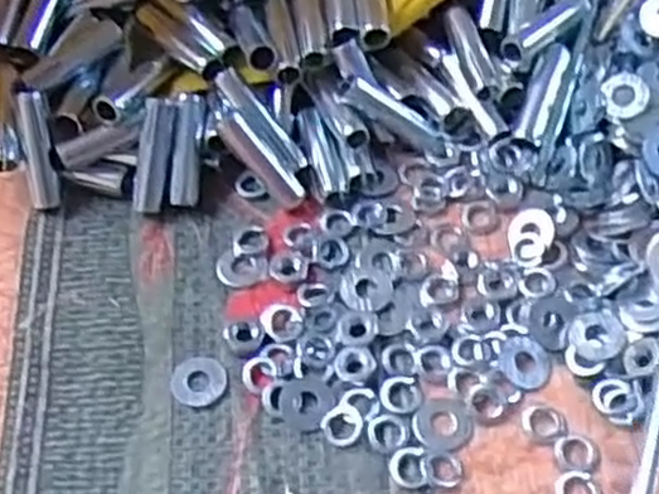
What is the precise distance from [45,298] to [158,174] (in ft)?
0.200

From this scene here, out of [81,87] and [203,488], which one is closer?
[203,488]

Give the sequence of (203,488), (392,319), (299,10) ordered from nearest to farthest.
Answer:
(203,488) → (392,319) → (299,10)

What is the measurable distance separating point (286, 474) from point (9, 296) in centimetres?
12.1

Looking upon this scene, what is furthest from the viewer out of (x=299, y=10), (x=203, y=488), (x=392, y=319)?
(x=299, y=10)

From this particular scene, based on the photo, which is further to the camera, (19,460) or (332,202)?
(332,202)

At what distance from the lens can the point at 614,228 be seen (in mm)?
331

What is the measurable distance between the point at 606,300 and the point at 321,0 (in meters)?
0.158

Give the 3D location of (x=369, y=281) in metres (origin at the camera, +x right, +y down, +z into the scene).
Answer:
(0.015, 0.013, 0.334)

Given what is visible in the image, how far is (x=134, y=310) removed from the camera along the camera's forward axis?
12.93 inches

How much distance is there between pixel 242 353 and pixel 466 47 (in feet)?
0.485

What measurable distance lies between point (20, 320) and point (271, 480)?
0.107 meters

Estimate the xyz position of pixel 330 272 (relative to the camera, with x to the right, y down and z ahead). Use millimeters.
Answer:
(0, 9, 336)

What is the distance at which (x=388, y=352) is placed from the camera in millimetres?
320

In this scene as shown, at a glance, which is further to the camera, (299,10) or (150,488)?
(299,10)

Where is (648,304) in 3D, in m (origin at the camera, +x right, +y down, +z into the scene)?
(0.110, 0.020, 0.317)

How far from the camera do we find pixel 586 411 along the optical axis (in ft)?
1.003

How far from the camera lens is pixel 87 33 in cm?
36.9

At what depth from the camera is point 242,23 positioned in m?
0.356

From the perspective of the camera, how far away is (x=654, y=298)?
317mm

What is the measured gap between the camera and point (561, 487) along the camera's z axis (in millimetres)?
291

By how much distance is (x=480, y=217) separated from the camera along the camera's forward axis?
0.348m

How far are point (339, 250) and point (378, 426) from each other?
2.77 inches
